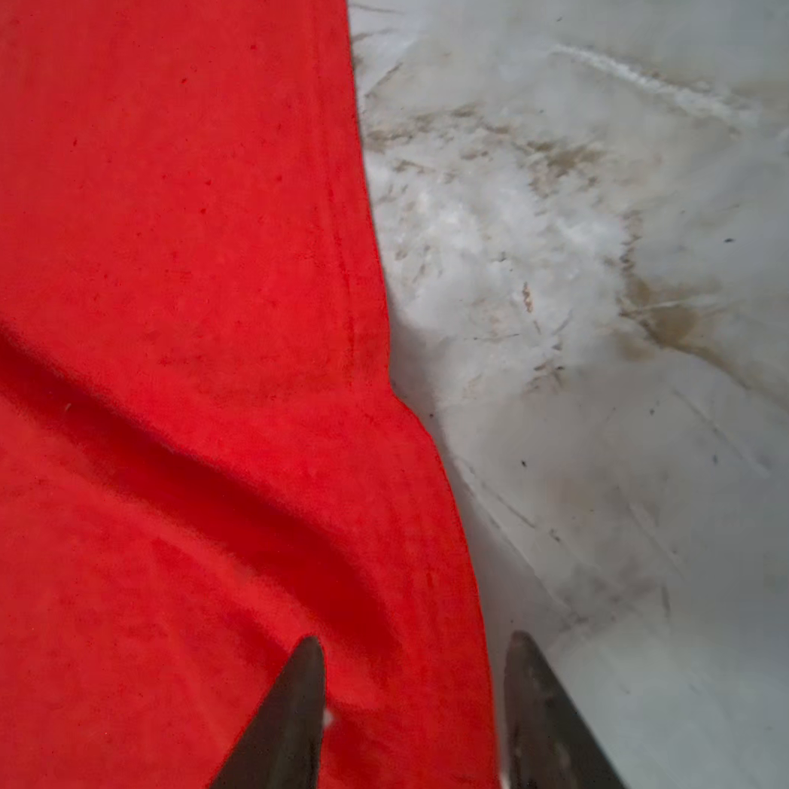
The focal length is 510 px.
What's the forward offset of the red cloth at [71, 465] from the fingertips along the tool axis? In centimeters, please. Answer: 10.6 cm.
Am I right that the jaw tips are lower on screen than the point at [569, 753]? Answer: No.
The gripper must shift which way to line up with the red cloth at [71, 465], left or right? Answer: Hmm, left.
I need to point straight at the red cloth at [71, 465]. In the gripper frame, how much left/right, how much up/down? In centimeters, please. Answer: Shift 13.6 cm left and 3.6 cm down.
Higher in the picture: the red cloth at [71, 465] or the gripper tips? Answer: The red cloth at [71, 465] is higher in the picture.
